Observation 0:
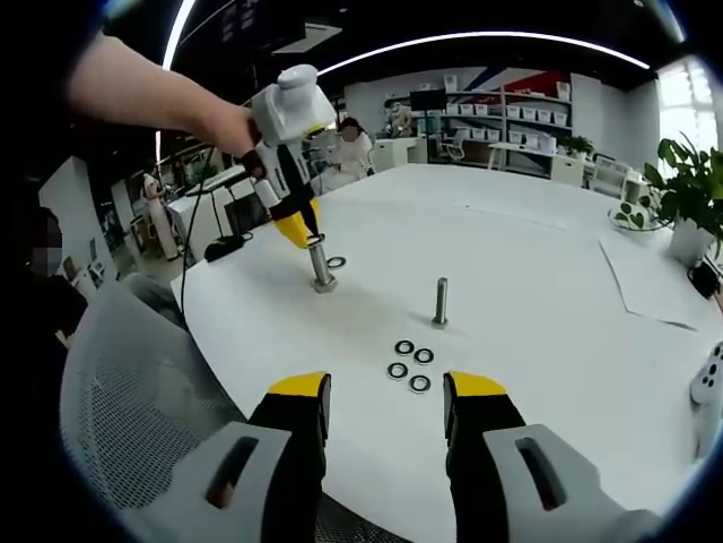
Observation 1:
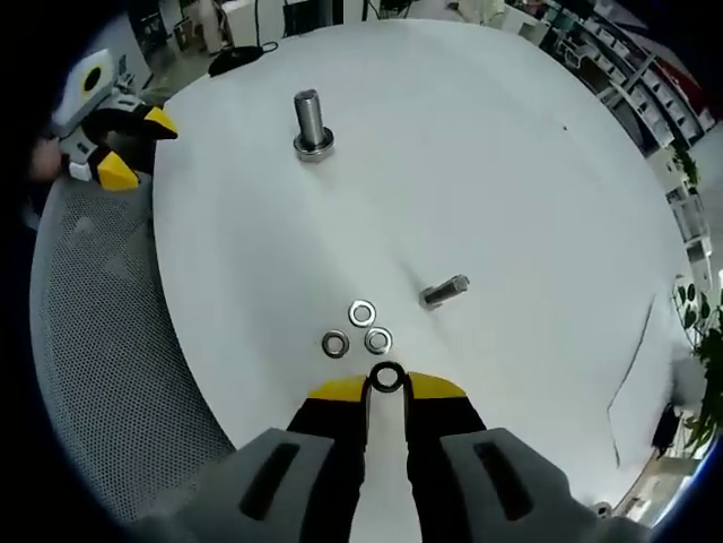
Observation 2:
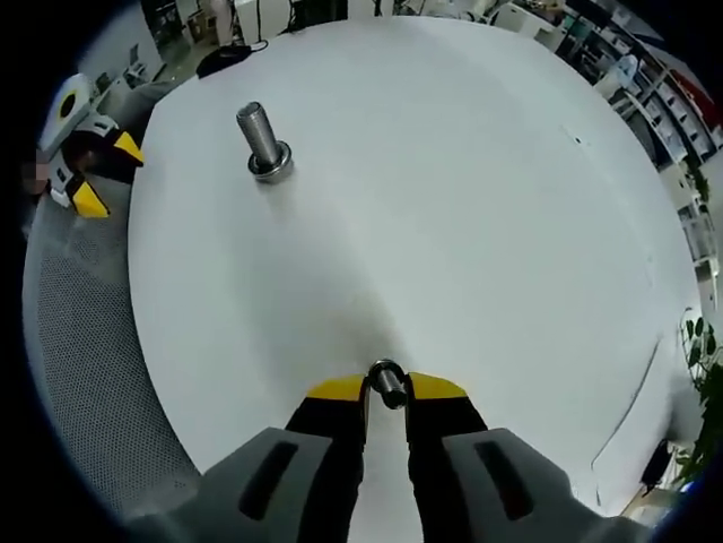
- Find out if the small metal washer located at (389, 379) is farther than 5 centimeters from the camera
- yes
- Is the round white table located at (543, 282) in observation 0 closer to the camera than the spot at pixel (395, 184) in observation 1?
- no
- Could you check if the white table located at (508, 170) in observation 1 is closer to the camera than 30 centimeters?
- yes
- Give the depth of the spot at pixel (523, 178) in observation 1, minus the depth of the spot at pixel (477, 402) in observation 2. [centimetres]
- 7.5 centimeters
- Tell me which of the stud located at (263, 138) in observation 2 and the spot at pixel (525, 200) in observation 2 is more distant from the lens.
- the spot at pixel (525, 200) in observation 2
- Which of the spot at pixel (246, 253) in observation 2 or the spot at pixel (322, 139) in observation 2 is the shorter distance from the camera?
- the spot at pixel (246, 253) in observation 2
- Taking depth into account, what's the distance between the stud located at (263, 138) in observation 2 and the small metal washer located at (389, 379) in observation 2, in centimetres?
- 17.1 centimeters
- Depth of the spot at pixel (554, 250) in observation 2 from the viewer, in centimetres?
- 17.0 centimeters
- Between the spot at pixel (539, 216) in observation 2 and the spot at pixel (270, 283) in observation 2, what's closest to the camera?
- the spot at pixel (270, 283) in observation 2
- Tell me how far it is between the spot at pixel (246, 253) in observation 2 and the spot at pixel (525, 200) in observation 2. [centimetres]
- 23.8 centimeters
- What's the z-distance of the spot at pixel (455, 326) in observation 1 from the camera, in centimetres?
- 16.9 centimeters
